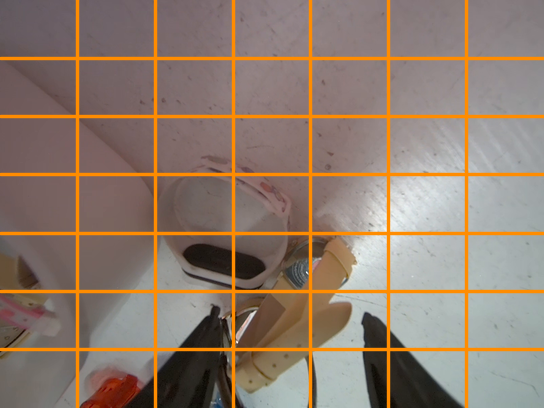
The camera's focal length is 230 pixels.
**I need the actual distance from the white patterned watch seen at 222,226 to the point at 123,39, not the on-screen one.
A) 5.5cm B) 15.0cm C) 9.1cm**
C) 9.1cm

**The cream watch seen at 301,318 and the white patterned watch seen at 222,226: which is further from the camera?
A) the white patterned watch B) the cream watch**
A) the white patterned watch

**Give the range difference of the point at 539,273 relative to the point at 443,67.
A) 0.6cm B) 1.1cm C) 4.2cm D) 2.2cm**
D) 2.2cm

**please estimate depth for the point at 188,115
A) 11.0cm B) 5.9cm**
A) 11.0cm

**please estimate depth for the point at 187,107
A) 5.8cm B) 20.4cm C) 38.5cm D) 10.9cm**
D) 10.9cm

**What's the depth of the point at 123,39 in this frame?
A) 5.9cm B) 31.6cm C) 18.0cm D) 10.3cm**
D) 10.3cm

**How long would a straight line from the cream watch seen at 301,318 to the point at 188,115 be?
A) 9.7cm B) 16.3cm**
A) 9.7cm

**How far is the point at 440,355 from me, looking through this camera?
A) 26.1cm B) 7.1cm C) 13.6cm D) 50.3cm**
C) 13.6cm

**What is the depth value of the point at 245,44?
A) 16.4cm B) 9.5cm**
B) 9.5cm

